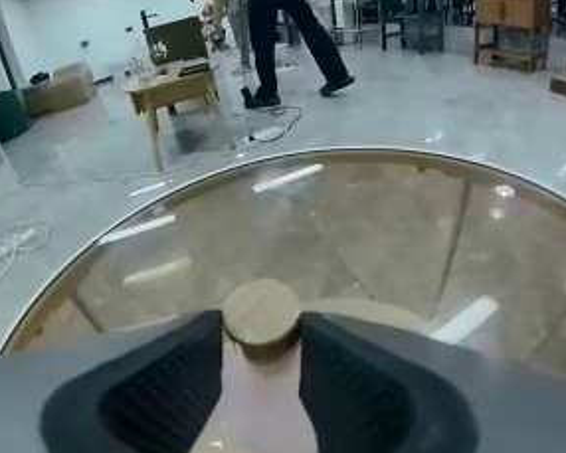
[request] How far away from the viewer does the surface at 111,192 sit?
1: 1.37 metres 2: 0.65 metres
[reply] 1
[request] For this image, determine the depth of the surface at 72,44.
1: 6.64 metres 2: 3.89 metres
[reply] 2
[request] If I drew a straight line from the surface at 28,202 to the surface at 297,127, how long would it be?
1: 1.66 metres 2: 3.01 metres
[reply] 1
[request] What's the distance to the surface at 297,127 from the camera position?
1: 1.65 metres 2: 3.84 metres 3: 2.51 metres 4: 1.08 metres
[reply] 1
